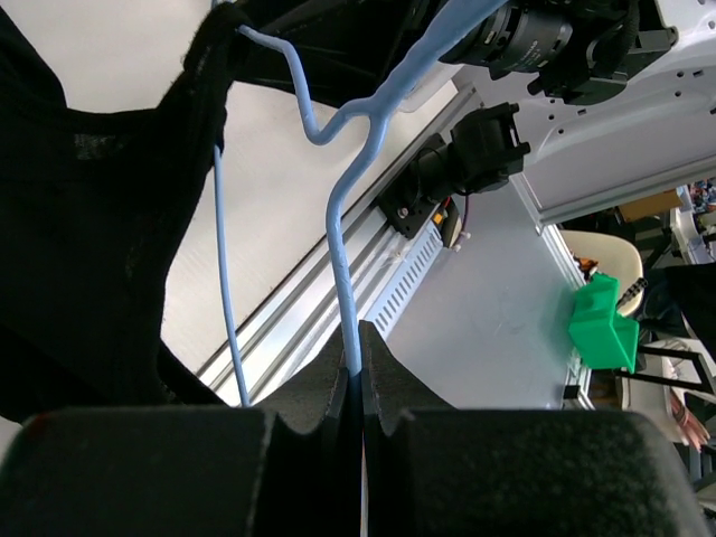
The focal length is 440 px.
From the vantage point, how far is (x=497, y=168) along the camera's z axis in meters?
0.50

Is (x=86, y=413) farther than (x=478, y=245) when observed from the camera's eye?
No

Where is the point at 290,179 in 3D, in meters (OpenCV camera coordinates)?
(-0.071, -0.097, 0.446)

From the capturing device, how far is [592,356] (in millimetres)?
847

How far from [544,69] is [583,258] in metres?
1.22

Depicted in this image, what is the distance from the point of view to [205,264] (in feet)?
1.19

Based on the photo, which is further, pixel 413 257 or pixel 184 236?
pixel 413 257

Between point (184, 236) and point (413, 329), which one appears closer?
point (184, 236)

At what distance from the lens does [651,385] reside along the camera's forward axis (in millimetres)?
2096

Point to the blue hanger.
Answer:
[340,275]

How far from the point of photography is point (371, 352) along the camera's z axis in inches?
4.23

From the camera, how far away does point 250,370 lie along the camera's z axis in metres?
0.37

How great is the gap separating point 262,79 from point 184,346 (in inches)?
8.23

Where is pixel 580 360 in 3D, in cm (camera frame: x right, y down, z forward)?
(43.6, 16.9, 86.6)

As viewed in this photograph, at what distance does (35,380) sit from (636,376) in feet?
6.76

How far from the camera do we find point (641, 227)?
244.7 centimetres

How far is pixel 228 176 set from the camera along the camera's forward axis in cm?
39.6

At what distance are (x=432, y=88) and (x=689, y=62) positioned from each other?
0.742 ft
